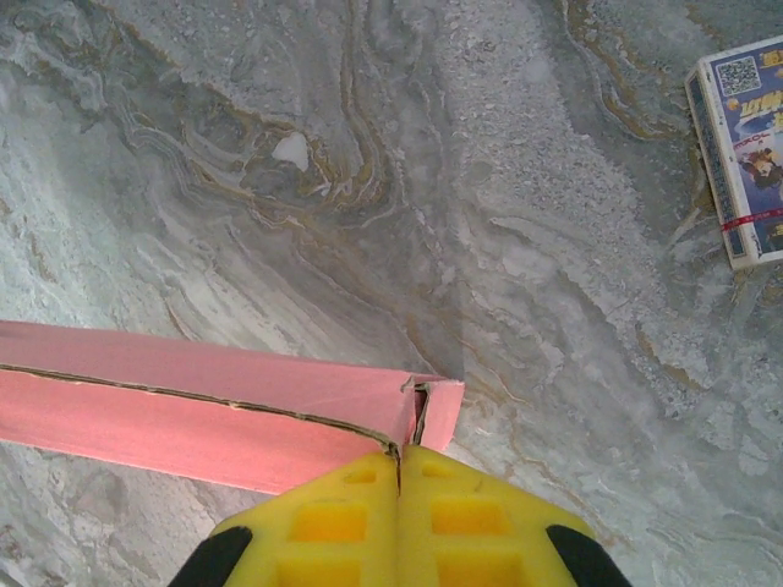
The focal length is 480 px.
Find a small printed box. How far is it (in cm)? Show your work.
Location: (743, 148)
Edges: (734, 49), (734, 269)
Apparent size = 269 - 49 = 220 px
Physical size: about 9.0 cm
Distance from the camera = focal length * physical size / apparent size = 480 * 9.0 / 220 = 19.6 cm
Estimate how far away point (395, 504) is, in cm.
7.0
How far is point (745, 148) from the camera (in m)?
0.19
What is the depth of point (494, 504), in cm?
7.0
